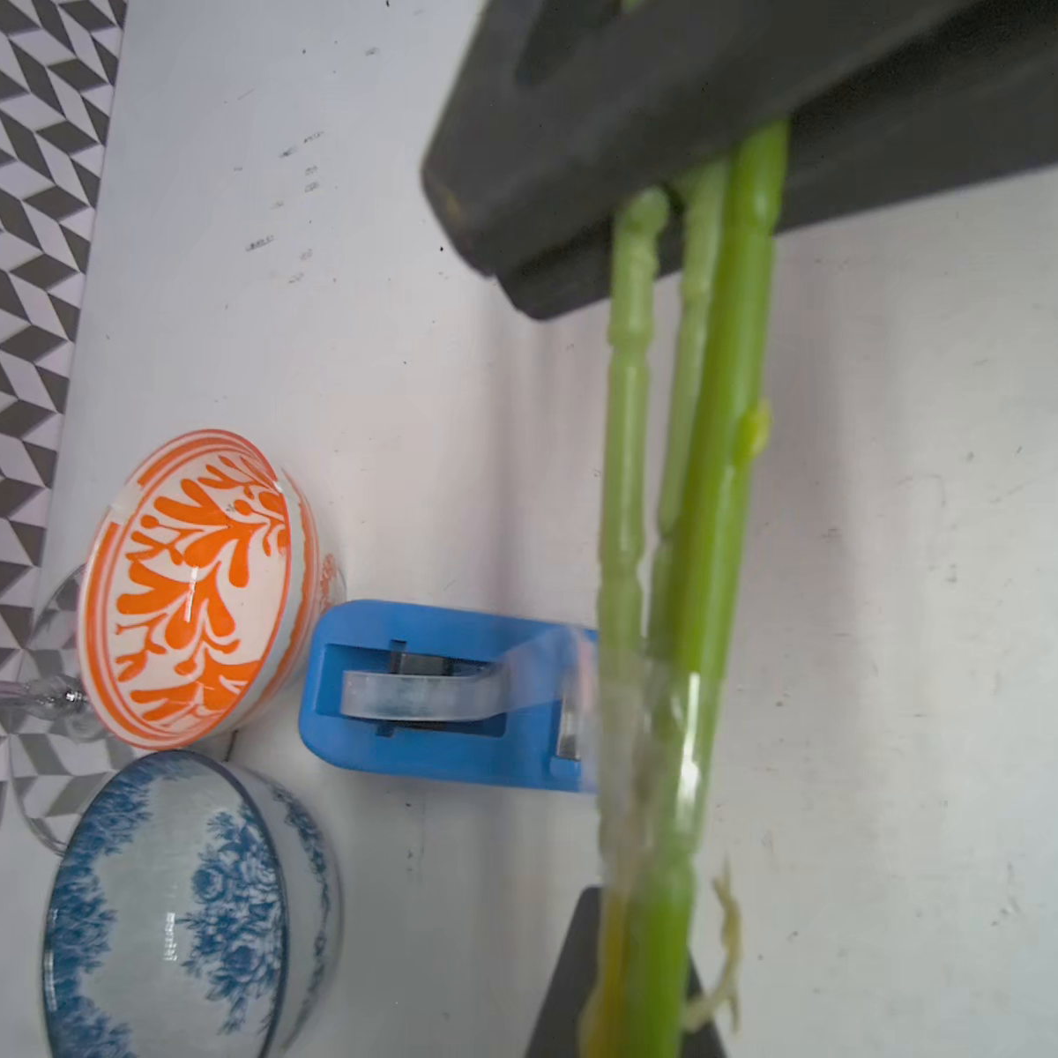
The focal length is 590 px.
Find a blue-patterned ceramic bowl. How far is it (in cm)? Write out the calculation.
Pixel: (189, 945)
Endpoints: (49, 904), (339, 904)
Apparent size = 339 − 49 = 290 px
Real size ≈ 11.0 cm
Distance = focal length × real size / apparent size = 590 × 11.0 / 290 = 22.4 cm
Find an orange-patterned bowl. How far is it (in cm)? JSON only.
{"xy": [213, 570], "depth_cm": 26.5}
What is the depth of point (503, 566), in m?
0.241
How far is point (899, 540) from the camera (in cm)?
19.0
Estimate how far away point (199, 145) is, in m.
0.368
